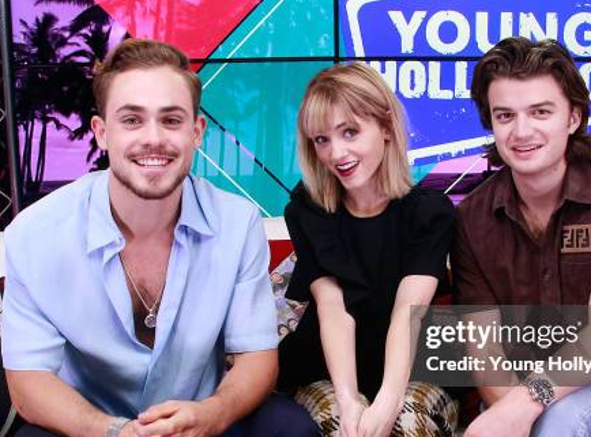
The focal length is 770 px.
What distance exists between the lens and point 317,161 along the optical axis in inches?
70.0

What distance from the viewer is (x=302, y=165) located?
70.7 inches

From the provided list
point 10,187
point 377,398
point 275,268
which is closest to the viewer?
point 377,398

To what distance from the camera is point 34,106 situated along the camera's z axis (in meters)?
4.13

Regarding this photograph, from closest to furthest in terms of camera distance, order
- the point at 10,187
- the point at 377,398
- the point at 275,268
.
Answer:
the point at 377,398 → the point at 275,268 → the point at 10,187

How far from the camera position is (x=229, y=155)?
4134 millimetres

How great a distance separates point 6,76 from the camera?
145 inches

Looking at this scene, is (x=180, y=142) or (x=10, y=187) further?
(x=10, y=187)

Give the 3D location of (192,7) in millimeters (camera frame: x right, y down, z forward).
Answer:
(-528, -1089, 4070)

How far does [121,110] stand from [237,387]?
0.60 meters

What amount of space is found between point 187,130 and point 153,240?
245mm

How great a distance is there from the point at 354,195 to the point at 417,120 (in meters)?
2.47

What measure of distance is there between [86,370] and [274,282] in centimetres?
67

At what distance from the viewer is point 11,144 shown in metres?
3.73

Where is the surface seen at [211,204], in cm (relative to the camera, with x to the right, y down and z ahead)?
(-18, -3, 169)

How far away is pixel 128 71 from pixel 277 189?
2561 millimetres

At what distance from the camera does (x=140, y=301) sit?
162 cm

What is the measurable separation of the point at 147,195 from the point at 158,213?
0.27ft

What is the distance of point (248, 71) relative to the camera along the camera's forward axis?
4068mm

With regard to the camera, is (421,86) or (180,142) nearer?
(180,142)

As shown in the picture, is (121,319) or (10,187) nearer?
(121,319)

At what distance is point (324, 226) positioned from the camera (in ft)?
5.73

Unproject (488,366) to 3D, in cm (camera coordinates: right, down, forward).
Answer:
(41, 32, 164)
